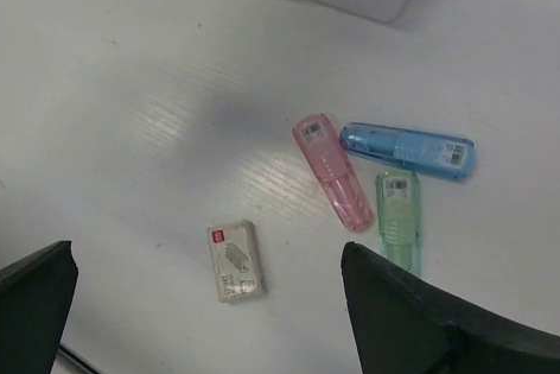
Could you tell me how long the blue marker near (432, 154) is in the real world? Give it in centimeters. 8.4 cm.
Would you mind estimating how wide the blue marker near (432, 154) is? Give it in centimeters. 2.5 cm.
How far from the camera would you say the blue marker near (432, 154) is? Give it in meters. 0.298 m.
